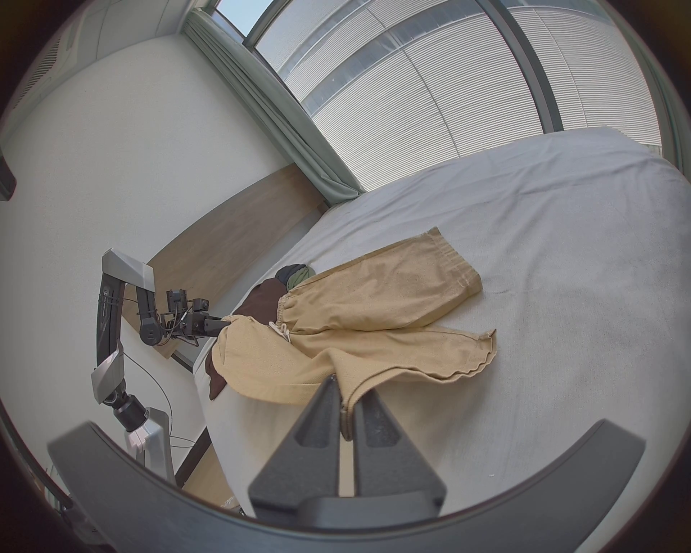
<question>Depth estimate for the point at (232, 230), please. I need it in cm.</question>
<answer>95.9 cm.</answer>
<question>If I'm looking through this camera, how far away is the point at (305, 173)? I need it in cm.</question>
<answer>122.9 cm.</answer>
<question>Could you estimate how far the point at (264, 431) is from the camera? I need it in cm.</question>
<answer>25.1 cm.</answer>
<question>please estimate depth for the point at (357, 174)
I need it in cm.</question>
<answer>125.5 cm.</answer>
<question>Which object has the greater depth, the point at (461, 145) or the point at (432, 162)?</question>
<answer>The point at (432, 162).</answer>
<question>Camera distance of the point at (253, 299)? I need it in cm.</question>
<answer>61.3 cm.</answer>
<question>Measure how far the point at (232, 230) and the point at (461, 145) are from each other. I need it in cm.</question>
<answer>144.5 cm.</answer>
